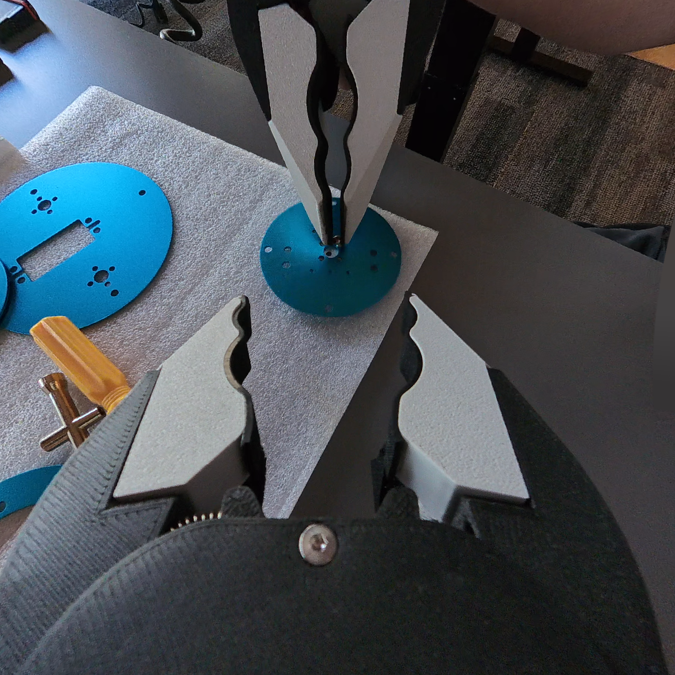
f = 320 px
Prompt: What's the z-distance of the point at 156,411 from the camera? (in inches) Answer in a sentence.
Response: The point at 156,411 has a depth from the camera of 3.1 in.

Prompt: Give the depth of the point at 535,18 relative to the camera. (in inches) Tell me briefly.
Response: The point at 535,18 sits 8.4 in from the camera.

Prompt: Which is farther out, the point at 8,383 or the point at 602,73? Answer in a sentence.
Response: Between the point at 602,73 and the point at 8,383, the one that lies farther from the camera is the point at 602,73.

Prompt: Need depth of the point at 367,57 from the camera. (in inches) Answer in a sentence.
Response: Measured from the camera, the point at 367,57 is 5.2 in away.

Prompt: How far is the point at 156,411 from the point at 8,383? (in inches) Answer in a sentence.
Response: The point at 156,411 and the point at 8,383 sit about 5.9 in from each other.

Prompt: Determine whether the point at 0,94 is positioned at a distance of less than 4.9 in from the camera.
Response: No.

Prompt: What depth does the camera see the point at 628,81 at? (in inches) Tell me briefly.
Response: The depth of the point at 628,81 is 48.0 in.

